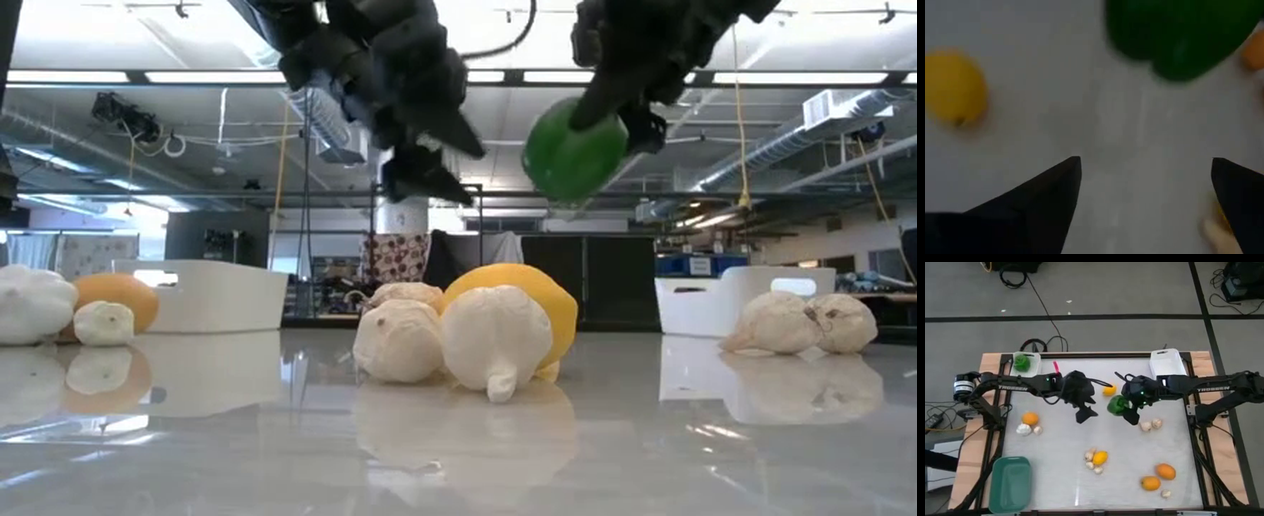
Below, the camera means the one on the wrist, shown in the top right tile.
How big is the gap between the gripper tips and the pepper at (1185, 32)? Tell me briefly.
From the end effector fingertips to the pepper at (1185, 32) it is 62 mm.
